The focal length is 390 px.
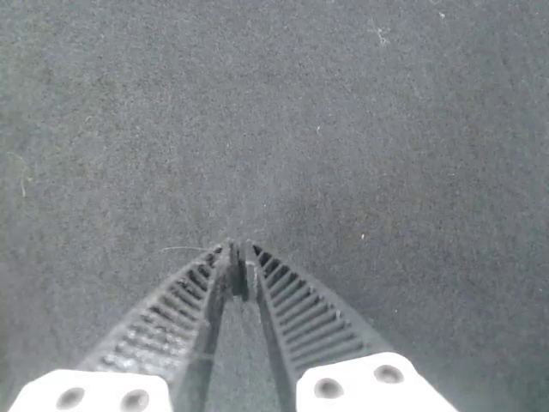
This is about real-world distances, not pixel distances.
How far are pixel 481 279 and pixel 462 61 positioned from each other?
0.293 feet

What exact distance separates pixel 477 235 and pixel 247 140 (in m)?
0.099

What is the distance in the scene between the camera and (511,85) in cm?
16.1

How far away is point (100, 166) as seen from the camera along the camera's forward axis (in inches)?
6.46

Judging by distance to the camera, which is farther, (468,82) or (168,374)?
(468,82)

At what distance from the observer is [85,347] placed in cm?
15.5

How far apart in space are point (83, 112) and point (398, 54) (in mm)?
136

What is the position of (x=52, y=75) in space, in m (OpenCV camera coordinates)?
(-0.095, -0.054, 0.171)

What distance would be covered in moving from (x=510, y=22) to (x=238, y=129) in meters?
0.124

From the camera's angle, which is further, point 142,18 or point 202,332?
point 142,18

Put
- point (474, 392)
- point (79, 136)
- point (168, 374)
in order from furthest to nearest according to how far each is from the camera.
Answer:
point (79, 136) > point (474, 392) > point (168, 374)

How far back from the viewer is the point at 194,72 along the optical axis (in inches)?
6.62

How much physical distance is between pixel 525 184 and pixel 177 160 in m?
0.141

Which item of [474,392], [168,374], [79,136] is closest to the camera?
[168,374]

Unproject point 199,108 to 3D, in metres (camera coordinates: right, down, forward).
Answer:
(-0.030, -0.039, 0.166)

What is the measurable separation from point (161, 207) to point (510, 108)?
14.8 cm

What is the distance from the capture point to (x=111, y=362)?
8.0 cm

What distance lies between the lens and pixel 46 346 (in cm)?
15.5

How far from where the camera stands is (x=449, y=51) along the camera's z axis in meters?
0.164

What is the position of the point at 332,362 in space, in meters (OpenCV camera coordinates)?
(0.013, 0.034, 0.081)

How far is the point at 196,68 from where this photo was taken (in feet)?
0.552

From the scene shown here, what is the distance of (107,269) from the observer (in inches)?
6.22

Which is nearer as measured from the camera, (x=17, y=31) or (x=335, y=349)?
(x=335, y=349)
